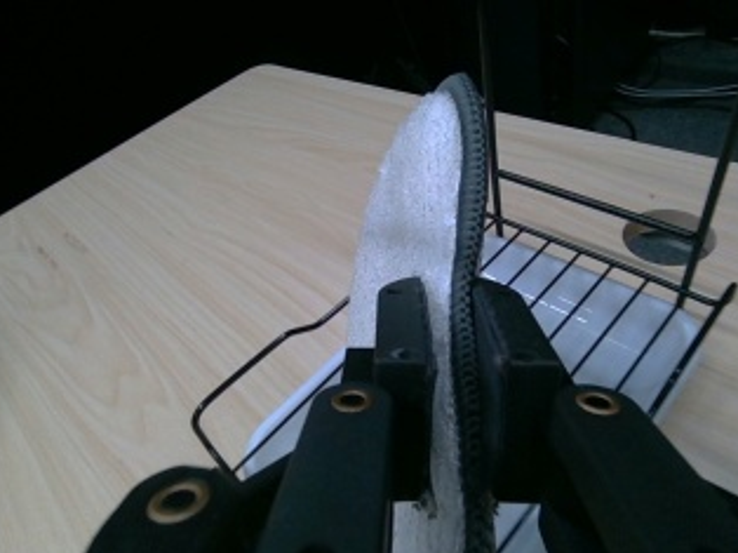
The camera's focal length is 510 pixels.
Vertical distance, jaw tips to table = 0.140 m.
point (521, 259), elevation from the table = 0.022 m.
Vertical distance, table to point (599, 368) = 0.022 m.
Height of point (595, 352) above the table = 0.022 m.
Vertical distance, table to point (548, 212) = 0.000 m.
